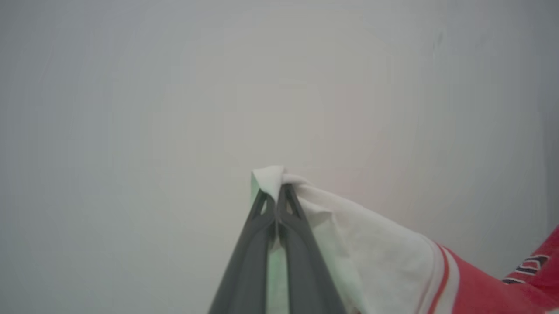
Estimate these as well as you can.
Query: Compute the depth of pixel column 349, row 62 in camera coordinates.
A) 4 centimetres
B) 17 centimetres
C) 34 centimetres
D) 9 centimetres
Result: C)
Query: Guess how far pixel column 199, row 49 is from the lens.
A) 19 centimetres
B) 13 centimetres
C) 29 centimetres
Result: C)
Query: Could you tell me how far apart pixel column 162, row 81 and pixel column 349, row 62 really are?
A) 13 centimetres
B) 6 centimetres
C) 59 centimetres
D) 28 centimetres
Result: D)
